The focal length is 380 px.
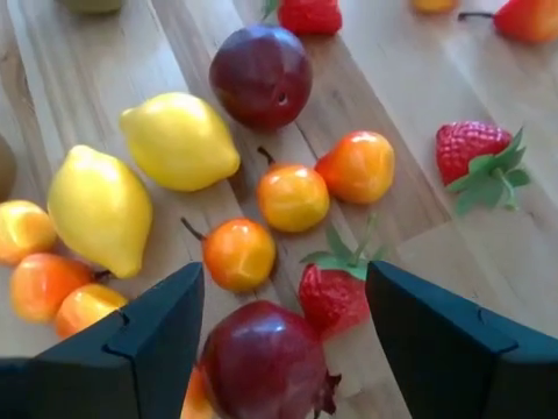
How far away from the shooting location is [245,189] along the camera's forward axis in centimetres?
18.8

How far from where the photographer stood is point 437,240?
0.576 feet

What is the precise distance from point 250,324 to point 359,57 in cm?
15.1

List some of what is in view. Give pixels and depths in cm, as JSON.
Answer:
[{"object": "strawberry", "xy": [334, 295], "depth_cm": 14.6}, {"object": "red pomegranate", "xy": [264, 366], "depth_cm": 12.7}]

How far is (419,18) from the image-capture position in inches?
8.22

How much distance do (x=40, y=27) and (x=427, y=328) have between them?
272 millimetres

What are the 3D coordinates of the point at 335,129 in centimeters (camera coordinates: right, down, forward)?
(2.8, -4.0, 19.4)

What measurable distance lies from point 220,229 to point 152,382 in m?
0.095

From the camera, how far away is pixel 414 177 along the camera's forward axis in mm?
184

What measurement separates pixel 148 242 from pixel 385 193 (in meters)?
0.118

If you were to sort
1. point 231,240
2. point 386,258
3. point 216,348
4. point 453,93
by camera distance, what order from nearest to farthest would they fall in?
point 216,348, point 231,240, point 386,258, point 453,93

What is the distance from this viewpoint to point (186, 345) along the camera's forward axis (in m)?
0.085

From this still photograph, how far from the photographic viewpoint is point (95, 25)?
0.224m

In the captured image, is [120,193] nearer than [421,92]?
Yes

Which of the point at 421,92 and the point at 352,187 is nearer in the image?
the point at 352,187

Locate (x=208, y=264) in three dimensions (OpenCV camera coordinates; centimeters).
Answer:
(-2.9, 2.3, 15.6)

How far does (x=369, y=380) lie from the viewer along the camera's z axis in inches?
6.35

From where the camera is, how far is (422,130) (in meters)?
0.191
